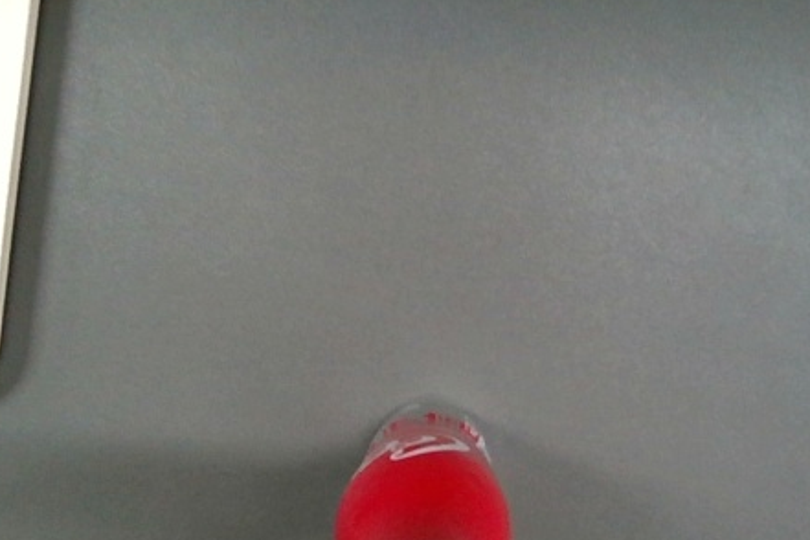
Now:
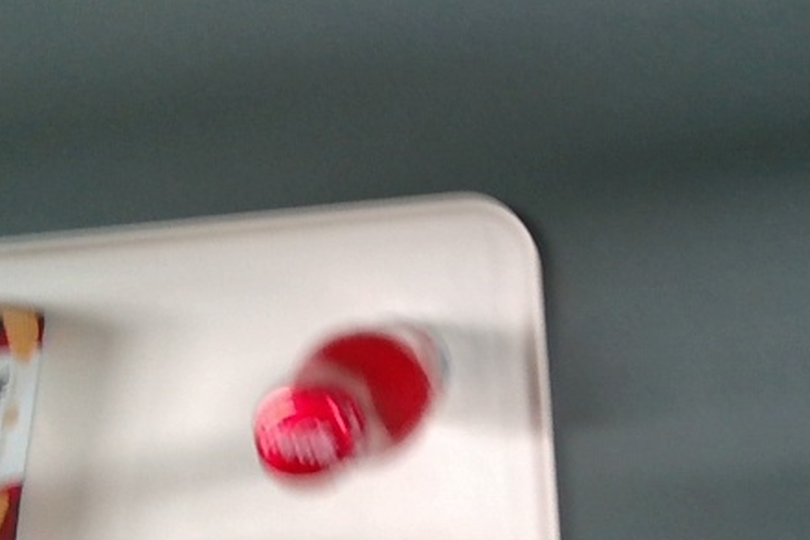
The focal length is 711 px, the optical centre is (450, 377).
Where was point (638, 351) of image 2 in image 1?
[175, 50]
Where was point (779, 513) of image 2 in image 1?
[297, 289]
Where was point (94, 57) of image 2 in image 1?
out of view
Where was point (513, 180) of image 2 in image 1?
out of view
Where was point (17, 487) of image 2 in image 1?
out of view
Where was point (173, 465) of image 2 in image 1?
out of view
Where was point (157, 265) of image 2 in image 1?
out of view
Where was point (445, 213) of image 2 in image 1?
out of view
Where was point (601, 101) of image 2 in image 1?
out of view
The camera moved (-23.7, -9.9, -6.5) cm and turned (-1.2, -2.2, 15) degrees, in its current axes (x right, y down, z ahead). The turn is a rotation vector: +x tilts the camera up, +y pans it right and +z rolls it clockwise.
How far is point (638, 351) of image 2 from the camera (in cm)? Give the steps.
In image 1: (175, 50)
Lens distortion: small
Corrected for the turn = (175, 50) rotated by (1.2, 2.2, -15) degrees = (127, 116)
Disparity in x = 127 − 638 = -511 px
Pixels from centre = 127 − 450 = -323 px
Depth = (focal length × move right − pixels from centre × move ahead) ÷ disparity = (711 × (-23.7) − (-323) × (-6.5)) ÷ (-511) = (-16850.7 − 2099.5) ÷ (-511) = -18950.2 ÷ (-511) = 37.1 cm
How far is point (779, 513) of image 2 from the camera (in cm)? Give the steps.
In image 1: (297, 289)
Lens distortion: small
Corrected for the turn = (297, 289) rotated by (1.2, 2.2, -15) degrees = (305, 314)
Disparity in x = 305 − 779 = -474 px
Pixels from centre = 305 − 450 = -145 px
Depth = (focal length × move right − pixels from centre × move ahead) ÷ disparity = (711 × (-23.7) − (-145) × (-6.5)) ÷ (-474) = (-16850.7 − 942.5) ÷ (-474) = -17793.2 ÷ (-474) = 37.5 cm
